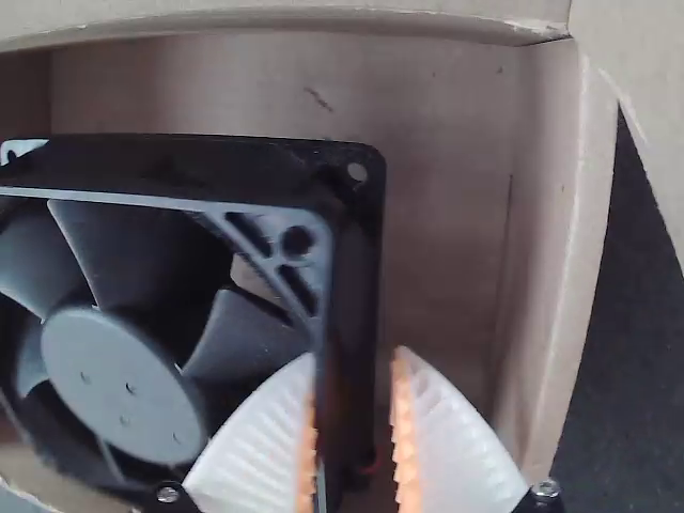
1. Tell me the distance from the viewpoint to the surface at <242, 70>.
The depth is 171 millimeters.
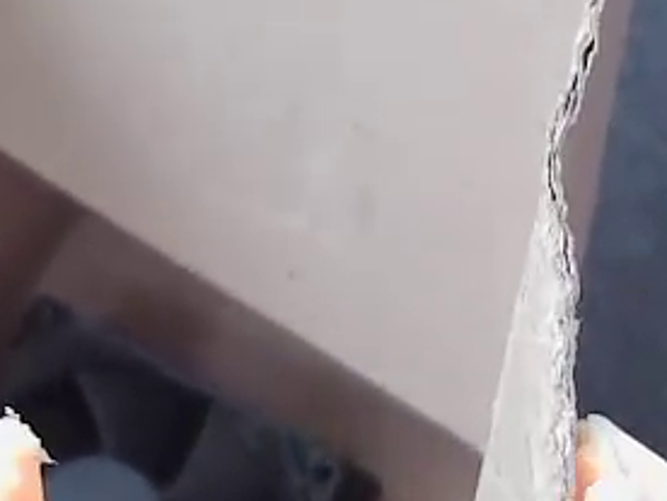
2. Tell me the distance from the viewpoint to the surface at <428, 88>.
The depth is 186 millimeters.
